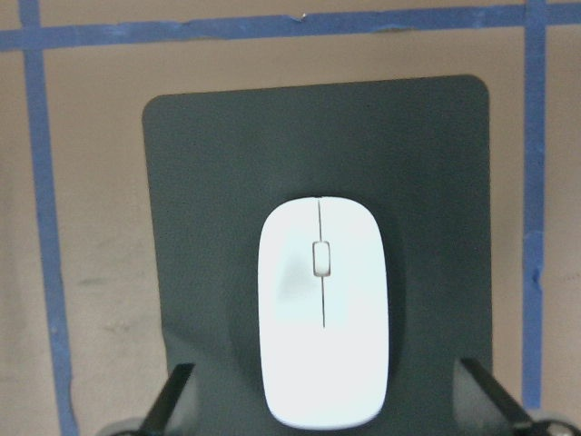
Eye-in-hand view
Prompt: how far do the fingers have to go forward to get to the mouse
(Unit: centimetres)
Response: Approximately 2.9 centimetres.

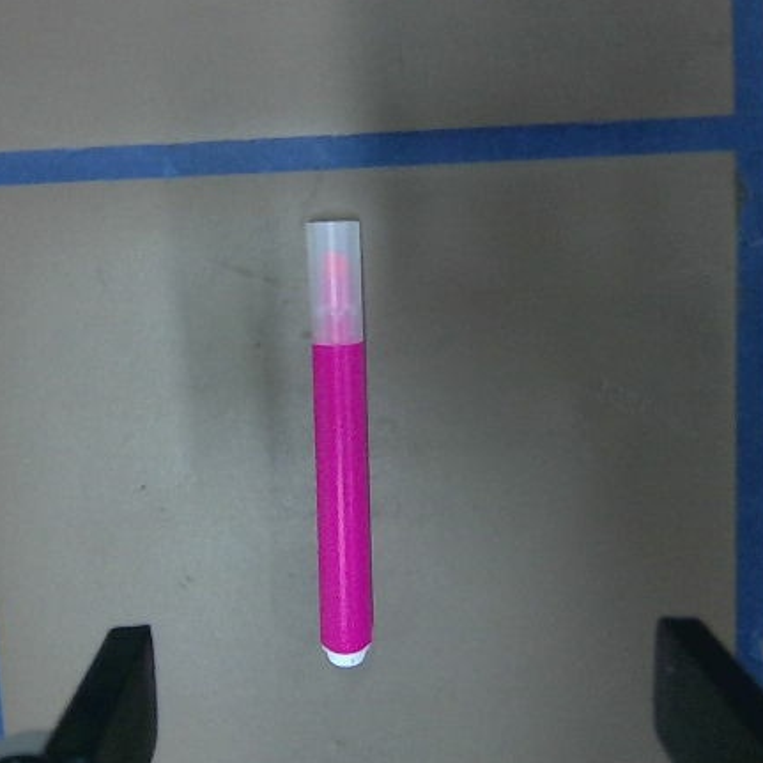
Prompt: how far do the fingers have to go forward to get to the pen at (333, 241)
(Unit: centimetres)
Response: Approximately 7.6 centimetres.

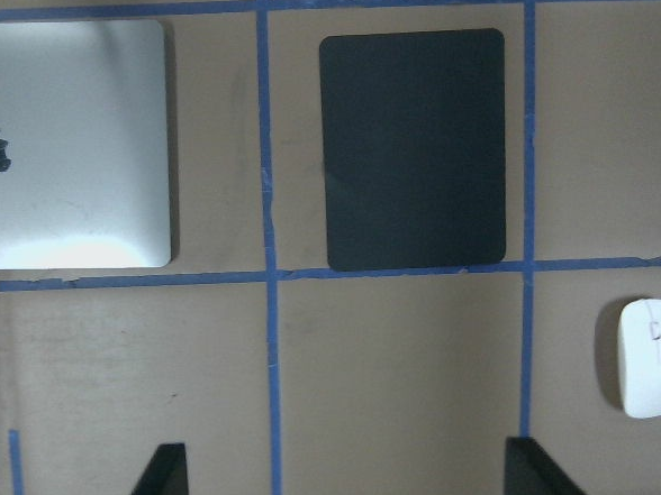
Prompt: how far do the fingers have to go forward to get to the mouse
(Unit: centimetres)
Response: Approximately 32.2 centimetres.

